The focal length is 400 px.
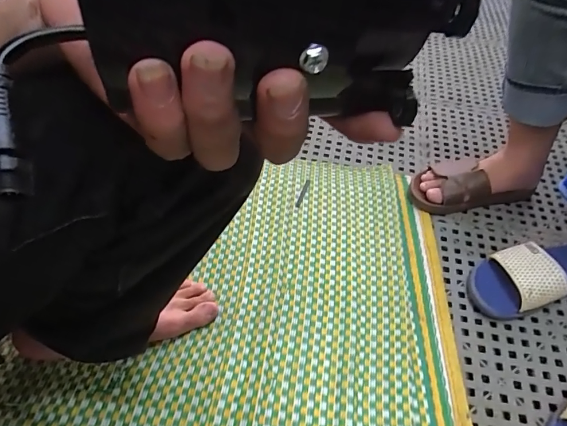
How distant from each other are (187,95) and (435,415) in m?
0.53

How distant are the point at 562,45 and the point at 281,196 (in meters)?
0.47

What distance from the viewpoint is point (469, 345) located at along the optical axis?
56.3cm

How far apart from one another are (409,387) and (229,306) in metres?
0.28

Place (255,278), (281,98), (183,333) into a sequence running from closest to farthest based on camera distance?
(281,98) → (183,333) → (255,278)

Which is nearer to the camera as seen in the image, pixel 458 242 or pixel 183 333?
pixel 183 333

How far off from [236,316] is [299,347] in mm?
102

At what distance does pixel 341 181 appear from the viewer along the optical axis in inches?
30.46

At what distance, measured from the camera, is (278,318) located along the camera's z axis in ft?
1.89

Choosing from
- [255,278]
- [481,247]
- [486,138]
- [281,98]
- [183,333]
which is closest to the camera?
[281,98]

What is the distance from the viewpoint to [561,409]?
50.1 centimetres

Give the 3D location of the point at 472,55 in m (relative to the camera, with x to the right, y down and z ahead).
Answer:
(0.546, -0.451, 1.141)

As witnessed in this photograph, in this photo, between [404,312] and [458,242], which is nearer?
[404,312]

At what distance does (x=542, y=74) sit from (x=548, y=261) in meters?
0.28

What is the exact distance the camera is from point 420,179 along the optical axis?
75.2cm

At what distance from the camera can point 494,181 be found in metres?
0.71

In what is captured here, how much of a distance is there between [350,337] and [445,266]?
8.78 inches

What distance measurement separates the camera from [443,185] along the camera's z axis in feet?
2.37

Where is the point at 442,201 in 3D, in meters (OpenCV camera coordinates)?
(0.292, -0.020, 0.715)

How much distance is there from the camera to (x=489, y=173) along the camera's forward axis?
2.333 ft

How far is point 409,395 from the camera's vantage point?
1.637 feet

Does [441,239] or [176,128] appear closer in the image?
[176,128]

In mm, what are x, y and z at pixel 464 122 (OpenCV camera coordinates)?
(433, -215, 940)
